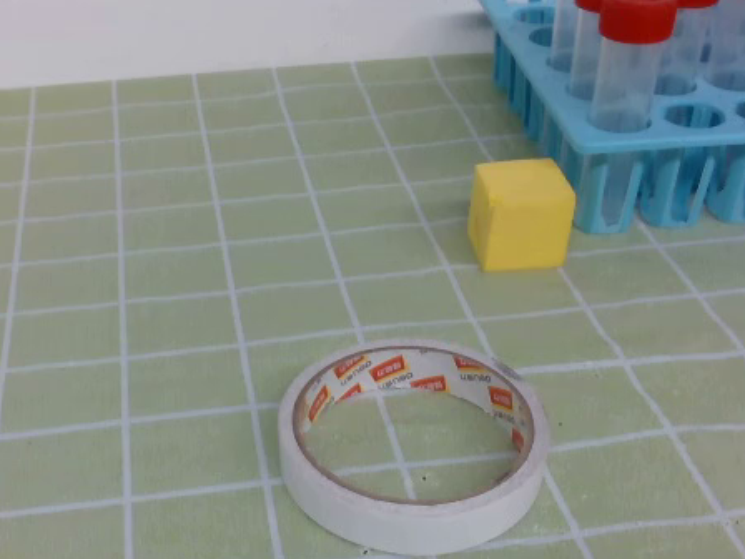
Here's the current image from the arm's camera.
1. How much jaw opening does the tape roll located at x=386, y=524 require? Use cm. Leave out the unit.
9.2
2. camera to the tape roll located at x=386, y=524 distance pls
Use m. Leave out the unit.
0.331
